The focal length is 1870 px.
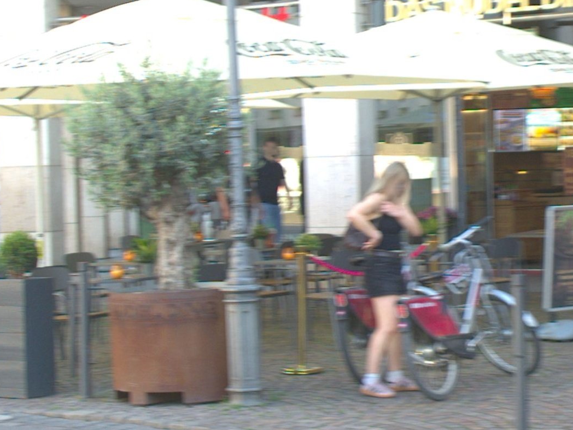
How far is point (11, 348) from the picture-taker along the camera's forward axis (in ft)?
44.5

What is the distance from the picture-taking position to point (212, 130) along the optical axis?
12519 millimetres

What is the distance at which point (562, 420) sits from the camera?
1135 centimetres

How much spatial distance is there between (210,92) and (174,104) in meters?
0.26

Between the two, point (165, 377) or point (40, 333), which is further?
point (40, 333)

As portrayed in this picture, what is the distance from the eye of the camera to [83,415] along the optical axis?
1235 cm

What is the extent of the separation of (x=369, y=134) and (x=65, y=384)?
9819 millimetres

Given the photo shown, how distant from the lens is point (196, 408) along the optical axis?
1214 cm

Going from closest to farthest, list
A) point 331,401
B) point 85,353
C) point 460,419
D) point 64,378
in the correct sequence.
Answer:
point 460,419
point 331,401
point 64,378
point 85,353

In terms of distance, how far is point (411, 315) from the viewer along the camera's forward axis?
39.1 ft

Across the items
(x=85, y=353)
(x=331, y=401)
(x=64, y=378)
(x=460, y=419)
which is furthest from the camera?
(x=85, y=353)

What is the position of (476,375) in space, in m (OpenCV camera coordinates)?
(1.30, 1.09, 12.80)

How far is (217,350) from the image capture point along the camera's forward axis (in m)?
12.5

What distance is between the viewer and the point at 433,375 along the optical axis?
39.9 feet

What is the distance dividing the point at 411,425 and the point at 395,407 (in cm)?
87

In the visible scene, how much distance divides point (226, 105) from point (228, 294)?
1260 mm

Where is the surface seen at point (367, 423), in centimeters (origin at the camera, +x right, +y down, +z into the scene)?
(49, 126, 1140)

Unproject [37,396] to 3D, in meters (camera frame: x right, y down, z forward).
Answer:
(-1.77, 1.28, 13.36)

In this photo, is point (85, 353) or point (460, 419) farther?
point (85, 353)

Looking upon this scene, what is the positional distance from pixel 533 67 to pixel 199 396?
594 centimetres

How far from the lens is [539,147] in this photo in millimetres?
34848

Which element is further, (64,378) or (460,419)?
(64,378)

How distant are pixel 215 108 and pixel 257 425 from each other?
2230 millimetres
